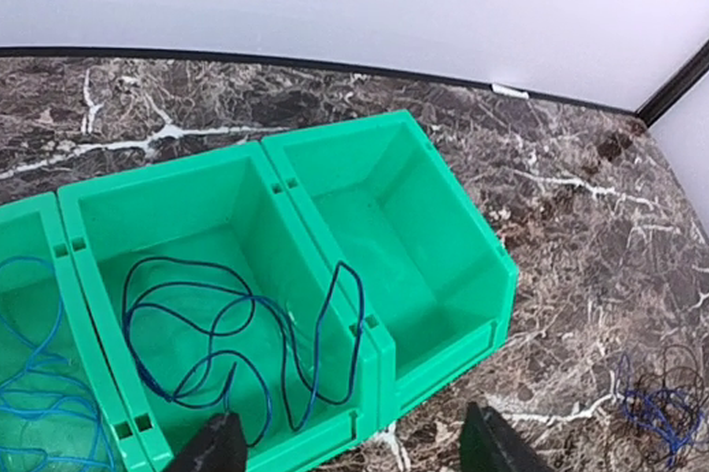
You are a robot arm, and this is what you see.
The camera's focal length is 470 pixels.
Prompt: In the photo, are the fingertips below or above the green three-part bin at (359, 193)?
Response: below

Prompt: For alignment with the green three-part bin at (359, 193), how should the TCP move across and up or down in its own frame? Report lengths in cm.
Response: right by 0.9, down by 7.3

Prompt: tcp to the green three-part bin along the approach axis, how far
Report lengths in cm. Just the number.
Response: 28.1

